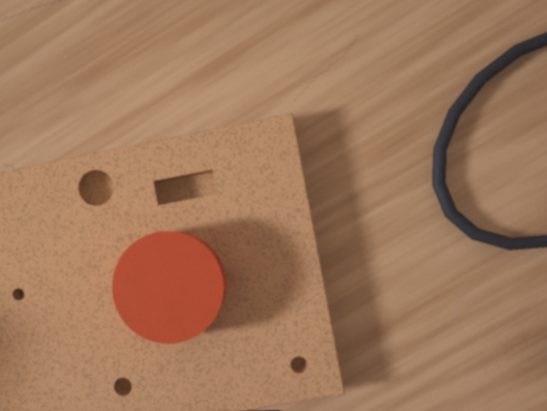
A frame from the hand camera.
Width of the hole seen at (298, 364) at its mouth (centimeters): 0.6
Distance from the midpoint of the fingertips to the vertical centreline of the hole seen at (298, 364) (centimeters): 2.0
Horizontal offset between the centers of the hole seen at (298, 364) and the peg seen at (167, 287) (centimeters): 5.0
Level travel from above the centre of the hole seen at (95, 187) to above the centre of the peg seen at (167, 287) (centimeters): 4.2
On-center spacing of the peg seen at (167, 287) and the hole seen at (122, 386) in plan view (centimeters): 4.0
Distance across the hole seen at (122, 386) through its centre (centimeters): 0.6
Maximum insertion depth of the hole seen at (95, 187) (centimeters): 0.5
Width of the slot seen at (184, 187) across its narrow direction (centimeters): 0.8
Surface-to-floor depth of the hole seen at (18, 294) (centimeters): 0.5
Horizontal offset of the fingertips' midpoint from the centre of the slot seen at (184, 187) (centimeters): 6.9
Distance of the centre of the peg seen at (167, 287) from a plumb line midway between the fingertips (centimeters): 4.1
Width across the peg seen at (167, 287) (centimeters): 3.6
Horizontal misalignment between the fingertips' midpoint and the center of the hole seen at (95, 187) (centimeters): 8.3
